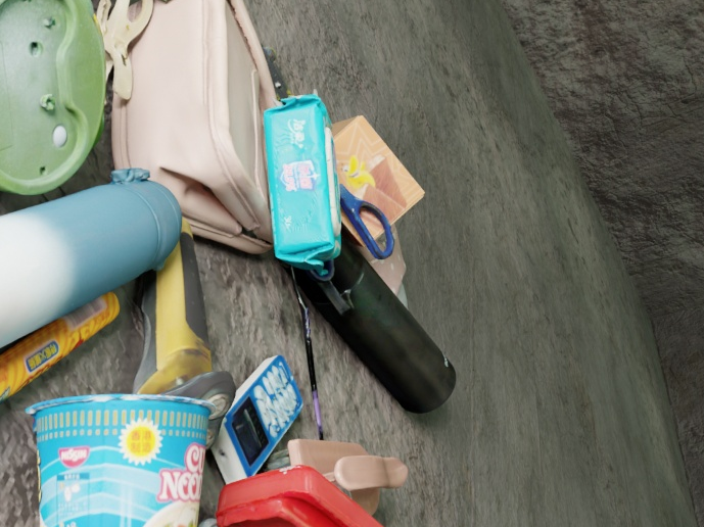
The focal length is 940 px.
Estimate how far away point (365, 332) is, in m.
0.850
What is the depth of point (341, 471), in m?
0.694
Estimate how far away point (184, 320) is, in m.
0.583
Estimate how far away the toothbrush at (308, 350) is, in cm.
79.0
